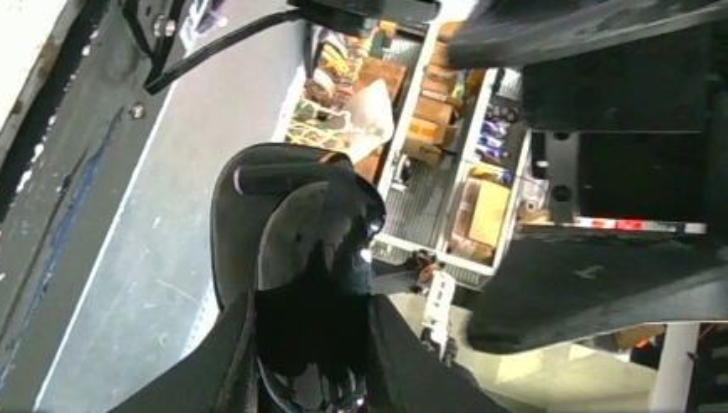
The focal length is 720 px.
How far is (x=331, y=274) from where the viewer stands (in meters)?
0.13

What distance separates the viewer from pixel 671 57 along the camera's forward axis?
197 millimetres

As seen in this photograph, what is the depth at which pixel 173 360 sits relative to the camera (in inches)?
28.73

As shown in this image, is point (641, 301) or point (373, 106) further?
point (373, 106)

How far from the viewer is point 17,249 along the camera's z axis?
35.1cm

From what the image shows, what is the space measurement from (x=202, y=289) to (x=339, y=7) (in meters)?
0.43

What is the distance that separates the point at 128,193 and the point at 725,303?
15.06 inches

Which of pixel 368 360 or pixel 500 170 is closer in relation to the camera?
pixel 368 360

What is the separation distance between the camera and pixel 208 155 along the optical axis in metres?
0.64

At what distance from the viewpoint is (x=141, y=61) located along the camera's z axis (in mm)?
428

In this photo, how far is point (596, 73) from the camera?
205 millimetres

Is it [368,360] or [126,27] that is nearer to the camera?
[368,360]

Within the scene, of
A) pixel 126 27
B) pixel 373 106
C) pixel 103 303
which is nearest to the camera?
pixel 126 27

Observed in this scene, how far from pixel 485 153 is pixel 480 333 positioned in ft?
13.09

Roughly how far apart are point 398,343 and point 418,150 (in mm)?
3995

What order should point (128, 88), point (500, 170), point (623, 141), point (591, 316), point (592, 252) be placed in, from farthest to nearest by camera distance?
point (500, 170) → point (128, 88) → point (623, 141) → point (592, 252) → point (591, 316)

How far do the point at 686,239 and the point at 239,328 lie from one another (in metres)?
0.13

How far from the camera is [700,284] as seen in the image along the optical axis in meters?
0.18

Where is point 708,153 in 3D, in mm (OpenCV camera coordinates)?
(95, -15, 204)

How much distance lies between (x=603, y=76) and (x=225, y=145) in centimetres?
52.2

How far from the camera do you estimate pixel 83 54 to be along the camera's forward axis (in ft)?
1.18

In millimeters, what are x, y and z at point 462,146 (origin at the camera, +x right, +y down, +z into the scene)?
(541, -333, 4067)

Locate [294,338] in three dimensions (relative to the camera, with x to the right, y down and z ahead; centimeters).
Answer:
(-1.3, 2.4, 13.2)
